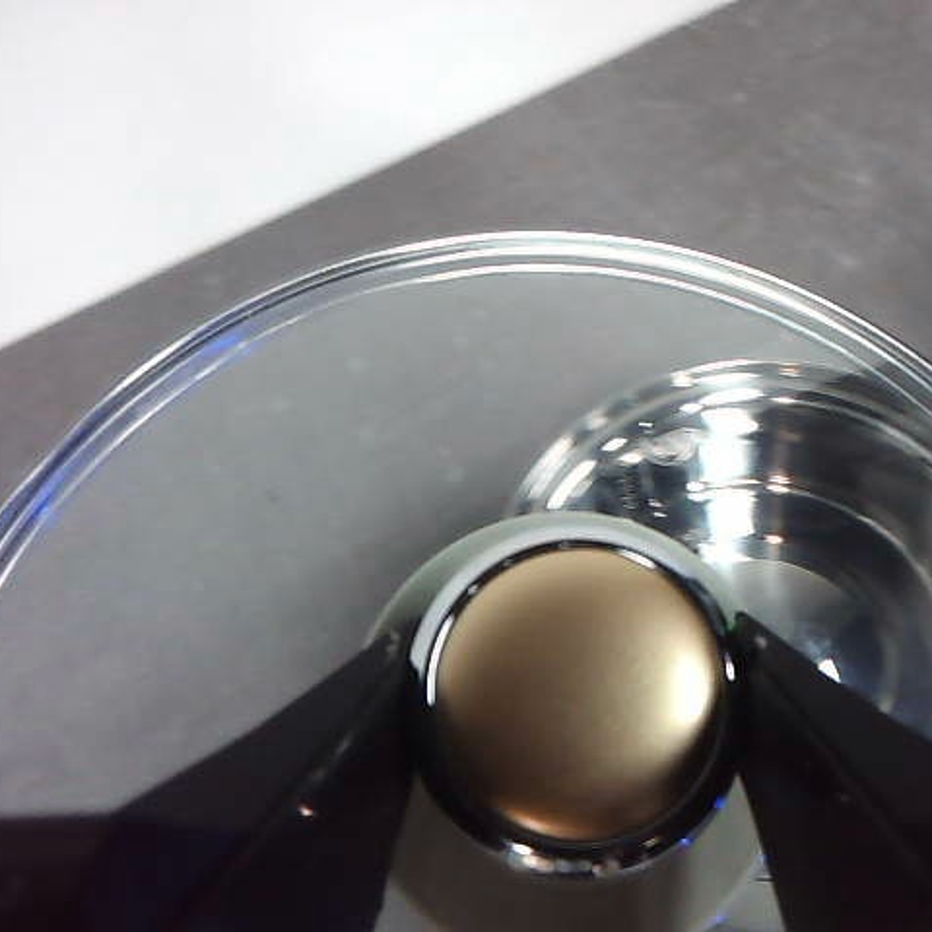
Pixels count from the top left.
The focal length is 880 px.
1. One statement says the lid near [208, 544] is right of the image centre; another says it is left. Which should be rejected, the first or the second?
the first
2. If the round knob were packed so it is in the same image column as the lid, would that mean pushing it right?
no
